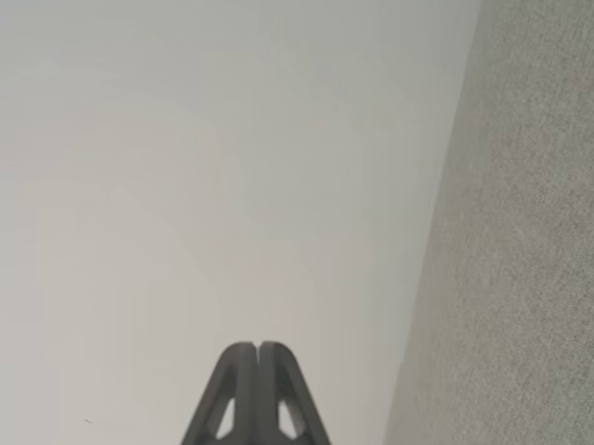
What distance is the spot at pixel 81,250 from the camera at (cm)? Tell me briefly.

Maybe 57.3 centimetres.

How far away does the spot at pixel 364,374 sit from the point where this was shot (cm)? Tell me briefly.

Approximately 65.3 centimetres.

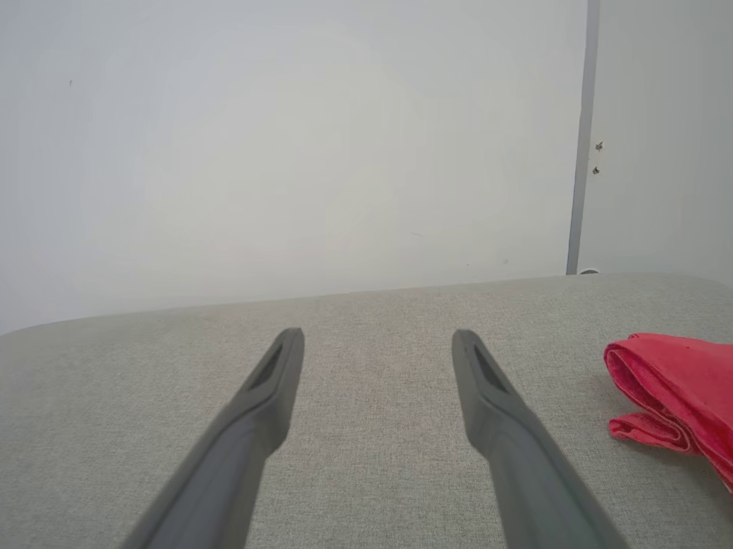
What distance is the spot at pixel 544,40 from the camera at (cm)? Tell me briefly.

Maybe 51.6 centimetres.

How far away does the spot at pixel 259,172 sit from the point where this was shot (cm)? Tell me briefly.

Approximately 63.4 centimetres.

